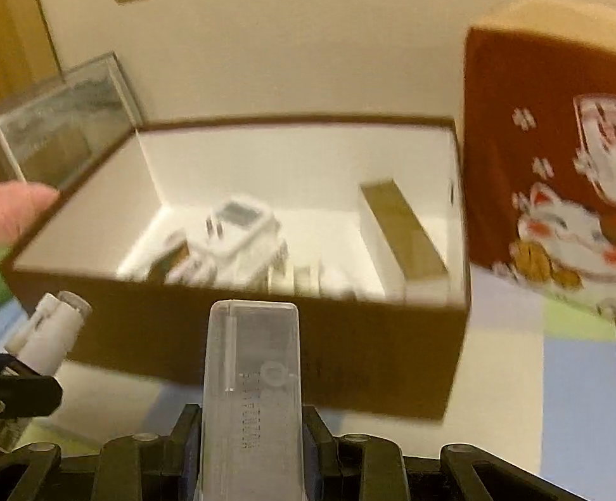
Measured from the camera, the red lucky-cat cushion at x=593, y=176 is 0.314m away.
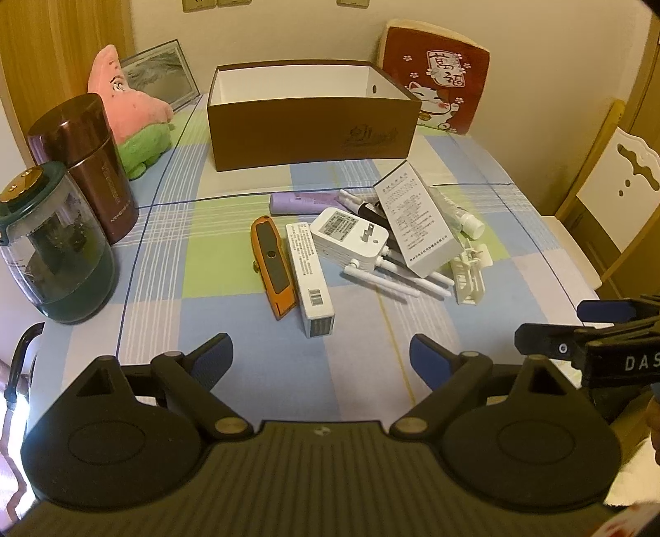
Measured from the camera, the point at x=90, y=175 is 0.278m away.
